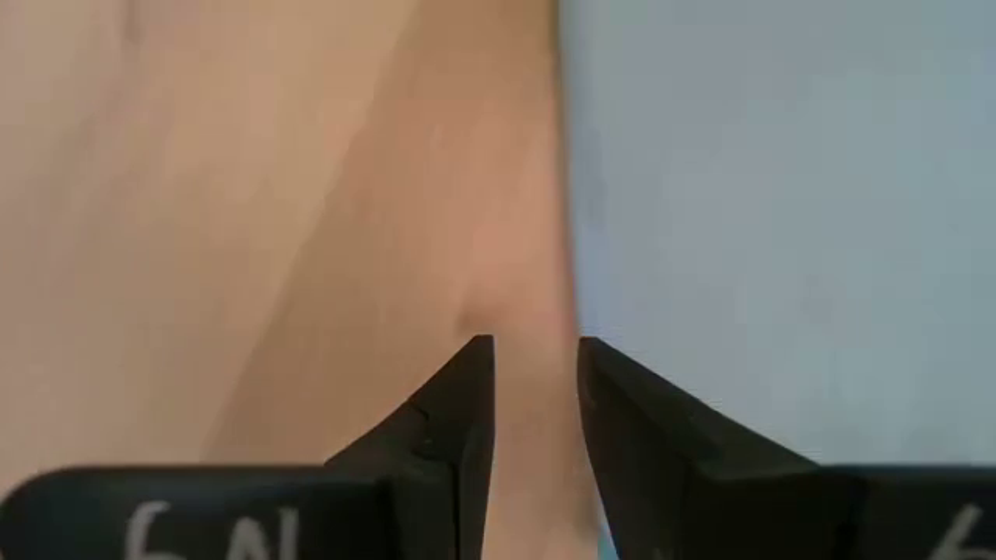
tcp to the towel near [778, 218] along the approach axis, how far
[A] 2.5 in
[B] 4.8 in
A
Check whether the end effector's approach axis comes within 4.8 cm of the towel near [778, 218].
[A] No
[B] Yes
A
